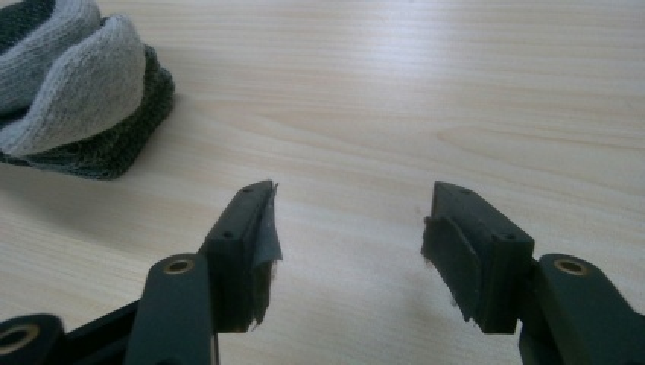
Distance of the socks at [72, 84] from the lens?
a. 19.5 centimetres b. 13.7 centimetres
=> b
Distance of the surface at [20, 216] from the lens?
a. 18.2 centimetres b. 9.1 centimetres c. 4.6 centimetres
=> a
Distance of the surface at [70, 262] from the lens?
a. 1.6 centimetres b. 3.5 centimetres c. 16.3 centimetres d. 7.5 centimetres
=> c
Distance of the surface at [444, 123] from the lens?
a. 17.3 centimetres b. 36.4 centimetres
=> a
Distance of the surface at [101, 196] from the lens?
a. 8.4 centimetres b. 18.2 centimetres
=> b
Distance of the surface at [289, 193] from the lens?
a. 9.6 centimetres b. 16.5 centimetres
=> b
